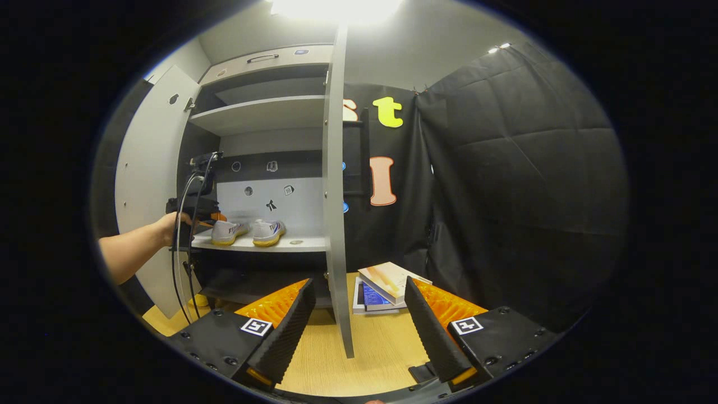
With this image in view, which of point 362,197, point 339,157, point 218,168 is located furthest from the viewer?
point 362,197

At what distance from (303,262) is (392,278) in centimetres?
37.2

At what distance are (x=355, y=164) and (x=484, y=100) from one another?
84.1cm

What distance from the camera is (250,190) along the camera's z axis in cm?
61.0

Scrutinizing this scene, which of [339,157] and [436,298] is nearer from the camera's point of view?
[436,298]

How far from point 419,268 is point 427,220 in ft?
1.22

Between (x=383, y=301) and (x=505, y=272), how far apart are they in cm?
55.7

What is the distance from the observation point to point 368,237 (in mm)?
1085

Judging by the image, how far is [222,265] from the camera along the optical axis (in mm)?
534

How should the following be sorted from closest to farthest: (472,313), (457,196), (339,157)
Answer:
(472,313) < (339,157) < (457,196)

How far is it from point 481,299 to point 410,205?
0.78 meters

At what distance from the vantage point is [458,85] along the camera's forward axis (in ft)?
2.25

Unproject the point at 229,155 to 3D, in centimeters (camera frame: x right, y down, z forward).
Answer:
(-53.9, -23.7, 56.7)

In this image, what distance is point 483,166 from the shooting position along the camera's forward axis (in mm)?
655

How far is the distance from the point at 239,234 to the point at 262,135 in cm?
44.5

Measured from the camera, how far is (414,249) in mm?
1107

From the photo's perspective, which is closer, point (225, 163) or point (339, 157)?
point (339, 157)

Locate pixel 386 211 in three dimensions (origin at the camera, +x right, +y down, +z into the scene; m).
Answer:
(0.162, 0.038, 1.098)

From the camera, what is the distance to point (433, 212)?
3.557ft

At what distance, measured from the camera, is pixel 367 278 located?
711 millimetres

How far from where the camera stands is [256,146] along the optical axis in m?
0.59

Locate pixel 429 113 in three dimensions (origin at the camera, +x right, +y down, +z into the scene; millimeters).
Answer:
(464, -703, 986)
